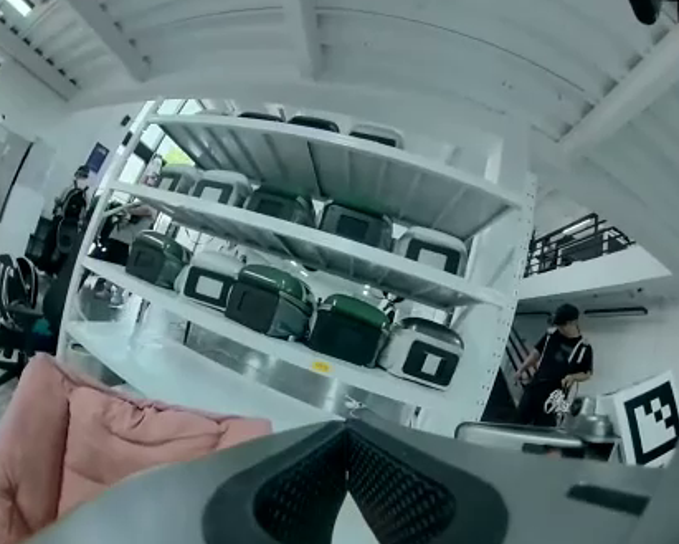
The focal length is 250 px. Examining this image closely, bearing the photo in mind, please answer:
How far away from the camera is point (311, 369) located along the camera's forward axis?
0.785m

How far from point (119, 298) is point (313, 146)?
405.1 cm

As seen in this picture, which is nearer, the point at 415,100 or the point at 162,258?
the point at 162,258

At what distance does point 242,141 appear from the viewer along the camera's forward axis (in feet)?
3.804

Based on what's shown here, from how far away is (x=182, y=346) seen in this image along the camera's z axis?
1.390m

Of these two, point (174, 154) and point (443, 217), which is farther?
point (174, 154)

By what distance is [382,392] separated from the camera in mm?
762

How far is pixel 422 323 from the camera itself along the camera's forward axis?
963 mm

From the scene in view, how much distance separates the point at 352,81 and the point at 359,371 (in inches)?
73.37

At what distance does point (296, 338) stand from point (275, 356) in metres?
0.153

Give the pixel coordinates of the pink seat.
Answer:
[73,447]

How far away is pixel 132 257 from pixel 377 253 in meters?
1.172

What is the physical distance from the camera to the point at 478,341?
917 mm

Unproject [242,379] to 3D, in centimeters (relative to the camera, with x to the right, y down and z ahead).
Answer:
(-56.8, 61.8, 130.8)

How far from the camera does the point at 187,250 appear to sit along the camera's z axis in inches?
46.06

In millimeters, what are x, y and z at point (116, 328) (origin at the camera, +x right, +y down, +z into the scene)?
(-1321, 310, 1157)

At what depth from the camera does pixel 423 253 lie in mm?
1015

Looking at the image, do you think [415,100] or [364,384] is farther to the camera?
[415,100]
